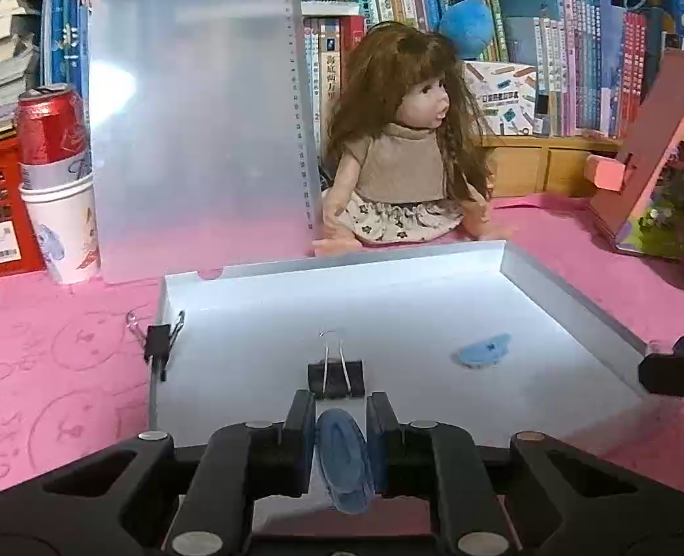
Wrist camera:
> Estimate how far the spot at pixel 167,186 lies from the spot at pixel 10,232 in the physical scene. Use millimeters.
185
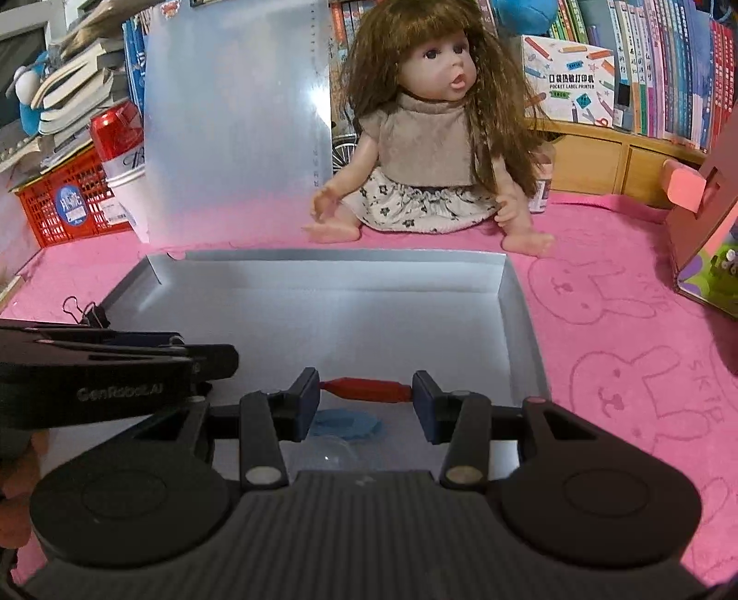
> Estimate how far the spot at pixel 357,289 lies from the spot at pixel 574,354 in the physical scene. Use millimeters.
151
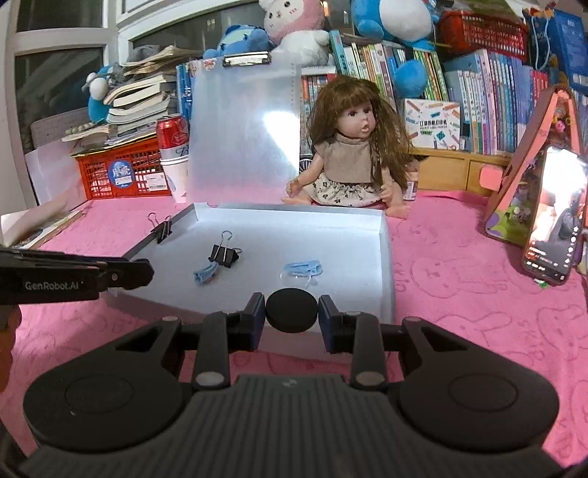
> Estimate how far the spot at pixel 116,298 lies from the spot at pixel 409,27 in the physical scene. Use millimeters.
680
